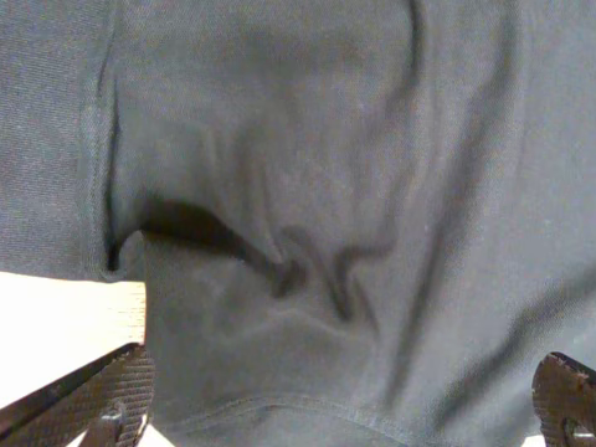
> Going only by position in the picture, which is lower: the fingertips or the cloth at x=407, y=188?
the fingertips
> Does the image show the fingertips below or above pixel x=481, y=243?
below
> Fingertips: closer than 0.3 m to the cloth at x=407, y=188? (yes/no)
yes
